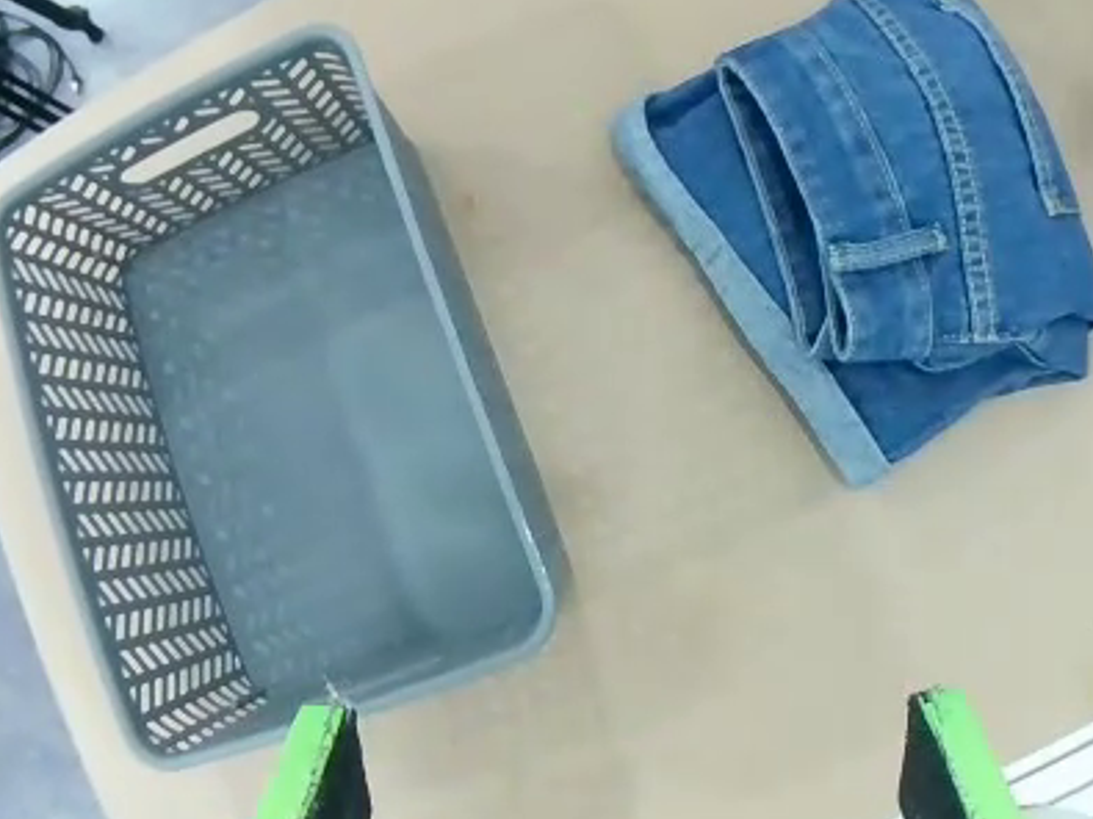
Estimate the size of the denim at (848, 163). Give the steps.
Real size ≈ 21.1 cm
Endpoints: (775, 34), (983, 399)
Size in the image = √((983 - 775)² + (399 - 34)²) = 420 px
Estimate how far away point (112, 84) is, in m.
1.536
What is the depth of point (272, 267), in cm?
55.7
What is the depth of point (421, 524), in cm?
53.7
